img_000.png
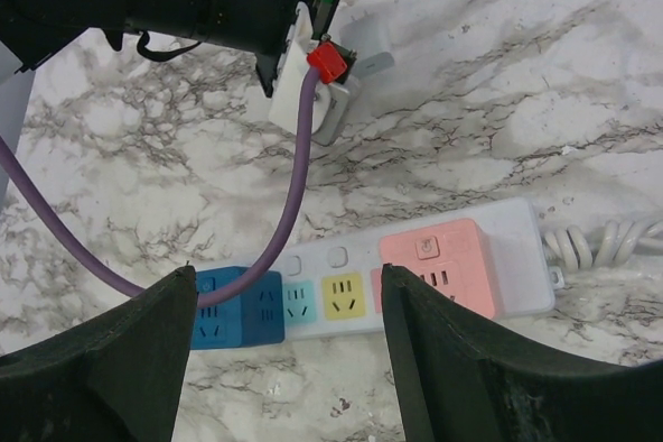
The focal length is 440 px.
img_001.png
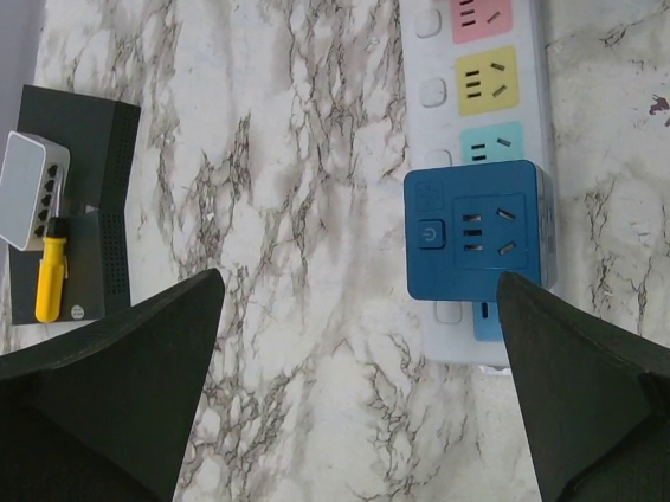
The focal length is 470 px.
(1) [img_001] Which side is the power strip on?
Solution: right
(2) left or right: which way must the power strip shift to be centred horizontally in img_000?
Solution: left
